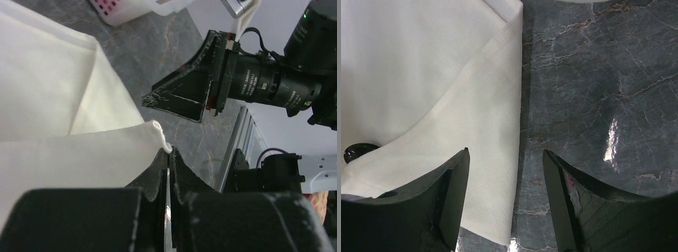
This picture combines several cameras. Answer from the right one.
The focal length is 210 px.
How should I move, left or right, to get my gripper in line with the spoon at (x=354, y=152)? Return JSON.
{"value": "left"}
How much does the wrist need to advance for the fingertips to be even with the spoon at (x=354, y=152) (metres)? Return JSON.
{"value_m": 0.055}
